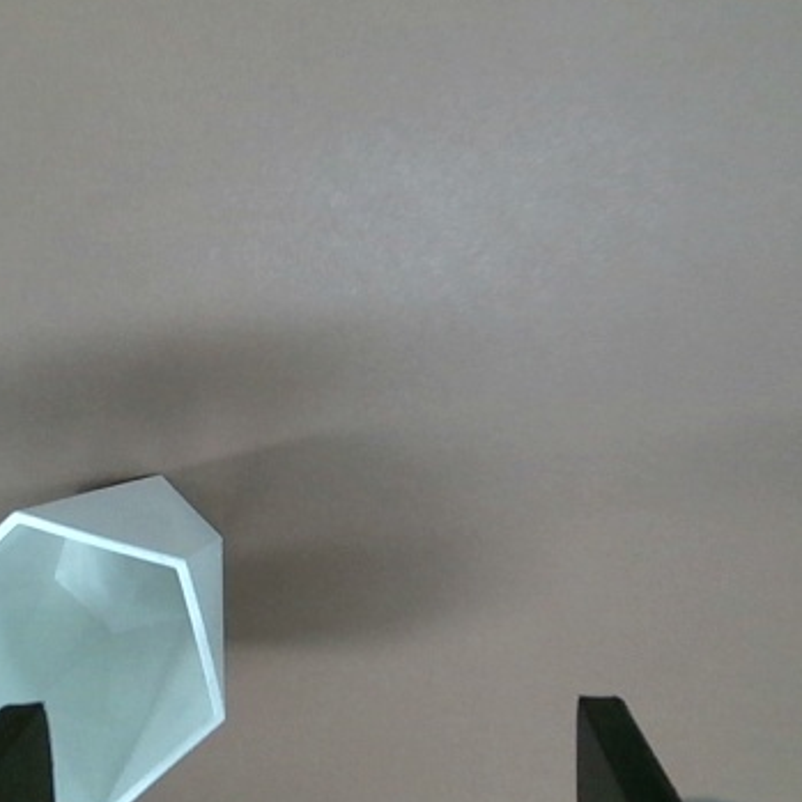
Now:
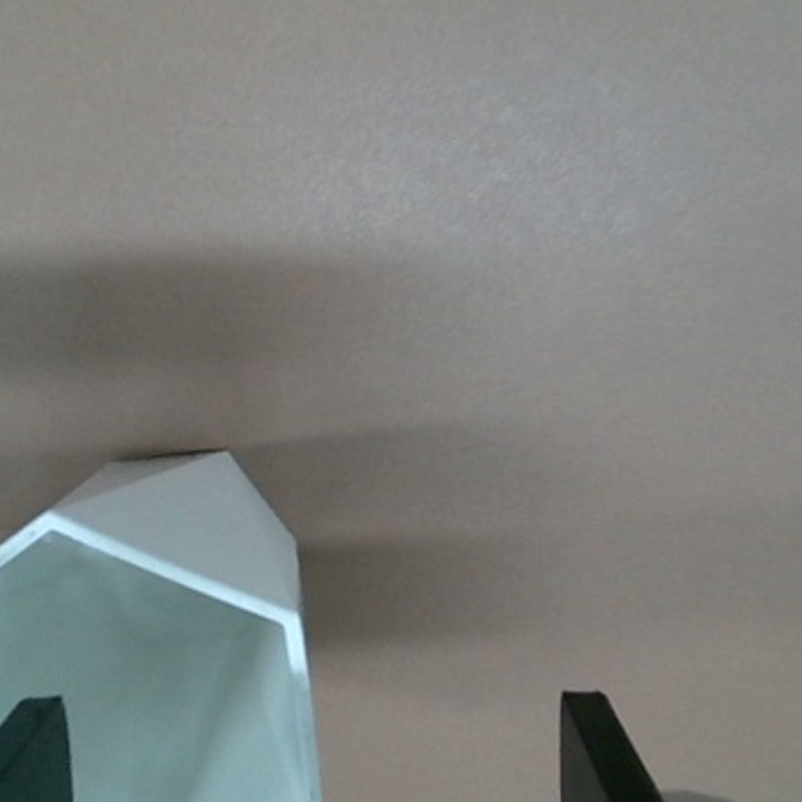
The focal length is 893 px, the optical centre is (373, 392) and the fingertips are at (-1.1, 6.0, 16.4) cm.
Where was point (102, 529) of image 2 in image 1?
[56, 521]
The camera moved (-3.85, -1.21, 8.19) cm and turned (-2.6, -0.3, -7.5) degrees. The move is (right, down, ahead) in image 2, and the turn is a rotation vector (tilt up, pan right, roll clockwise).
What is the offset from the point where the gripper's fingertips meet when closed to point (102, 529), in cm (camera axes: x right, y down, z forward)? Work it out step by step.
In image 1: (56, 521)
Lens distortion: small
Corrected for the turn = (56, 521) rotated by (2.6, 0.3, 7.5) degrees = (51, 438)
Parallax in y = 438 − 529 = -91 px
Pixels from centre = 438 − 392 = 46 px
Depth = (focal length × move down − pixels from centre × move ahead) ÷ parallax = (893 × (-1.21) − 46 × 8.19) ÷ (-91) = (-1080.53 − 376.74) ÷ (-91) = -1457.27 ÷ (-91) = 16.0 cm
Right of the camera = (x − centre x) × depth ÷ focal length = (102 − 373) × 16.0 ÷ 893 = -4.9 cm
Down from the camera = (y − centre y) × depth ÷ focal length = (529 − 392) × 16.0 ÷ 893 = 2.5 cm
Offset = (right, down, depth) − fingertips = (-4.9, 2.5, 16.0) − (-1.1, 6.0, 16.4) = (-3.8, -3.5, -0.4) cm
Between the fingers? no
